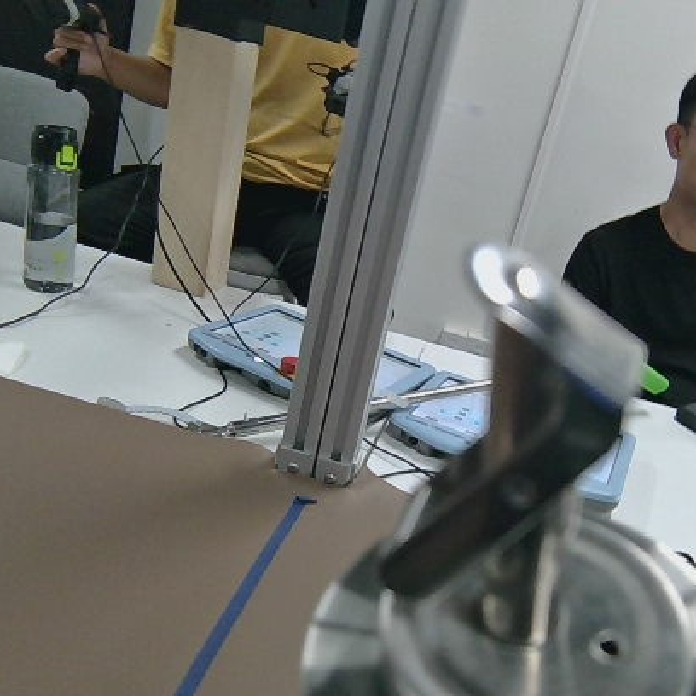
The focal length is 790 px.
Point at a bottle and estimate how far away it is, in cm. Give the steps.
Position in the image: (55, 157)
Endpoints: (47, 292), (55, 125)
Apparent size = sqrt((55 - 47)^2 + (292 - 125)^2) = 167 px
Actual size ≈ 24.0 cm
Depth = focal length * actual size / apparent size = 790 * 24.0 / 167 = 113.5 cm
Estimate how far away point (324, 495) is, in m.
0.644
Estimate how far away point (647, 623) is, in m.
0.190
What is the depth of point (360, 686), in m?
0.190
